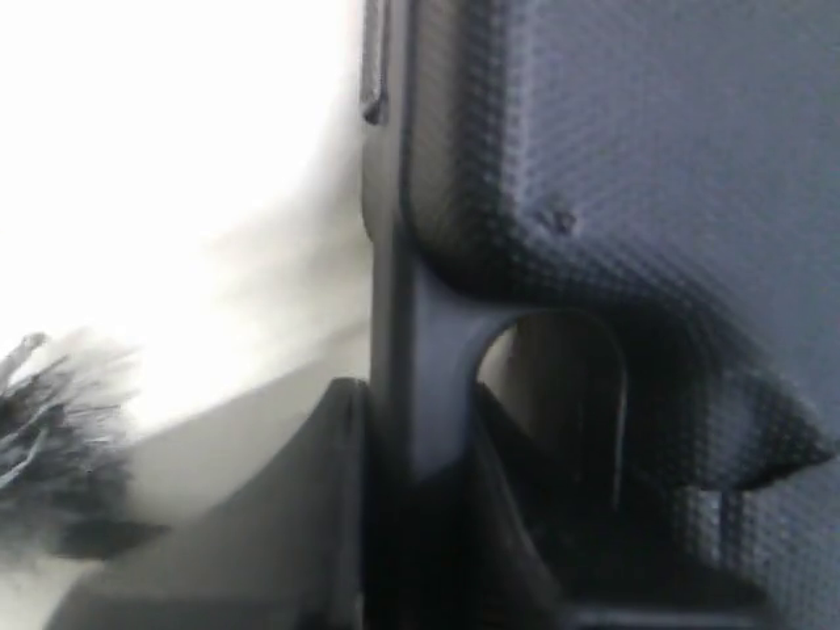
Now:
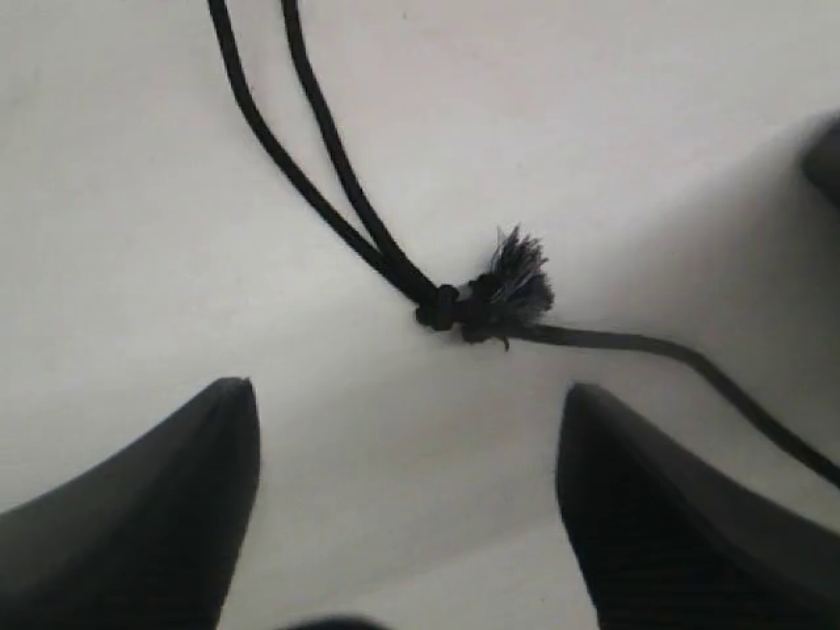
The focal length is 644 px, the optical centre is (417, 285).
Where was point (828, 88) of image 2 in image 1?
out of view
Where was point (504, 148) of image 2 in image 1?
out of view
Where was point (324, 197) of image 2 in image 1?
out of view
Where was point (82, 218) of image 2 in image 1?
out of view
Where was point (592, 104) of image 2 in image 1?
out of view
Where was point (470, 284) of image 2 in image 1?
out of view
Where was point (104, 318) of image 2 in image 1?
out of view
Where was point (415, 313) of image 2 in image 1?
out of view
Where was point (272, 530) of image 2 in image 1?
out of view
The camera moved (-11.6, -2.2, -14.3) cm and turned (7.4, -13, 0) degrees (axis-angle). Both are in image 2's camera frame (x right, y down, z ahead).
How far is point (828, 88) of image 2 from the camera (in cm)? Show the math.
Match in image 1: out of view, so can't triangulate
Depth ≈ 29.5 cm
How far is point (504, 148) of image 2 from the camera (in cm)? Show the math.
Match in image 1: out of view, so can't triangulate
Depth ≈ 29.1 cm
